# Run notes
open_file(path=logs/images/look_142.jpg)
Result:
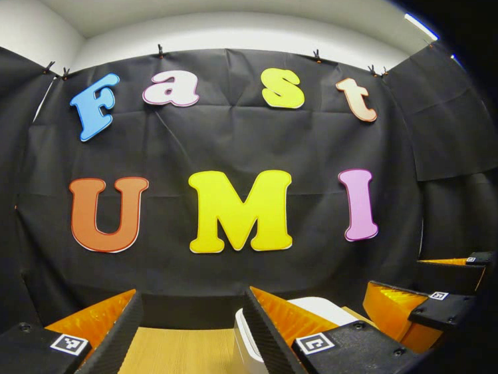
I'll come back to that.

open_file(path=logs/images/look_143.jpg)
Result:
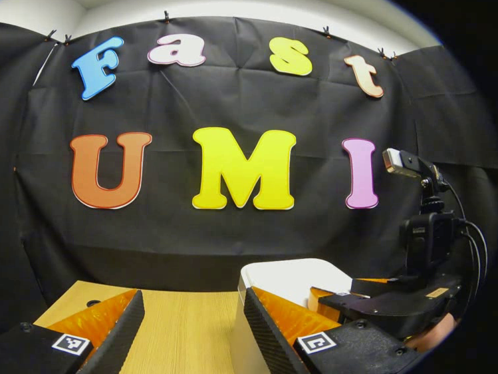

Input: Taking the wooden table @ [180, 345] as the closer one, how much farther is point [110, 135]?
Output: Approx. 11.8 cm
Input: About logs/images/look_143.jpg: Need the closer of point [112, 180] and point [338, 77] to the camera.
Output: Point [112, 180]
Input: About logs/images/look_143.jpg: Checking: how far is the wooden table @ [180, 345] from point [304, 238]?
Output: Approx. 35.0 cm
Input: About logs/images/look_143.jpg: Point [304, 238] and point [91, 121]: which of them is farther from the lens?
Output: Point [304, 238]
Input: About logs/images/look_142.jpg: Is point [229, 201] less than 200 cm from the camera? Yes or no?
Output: Yes
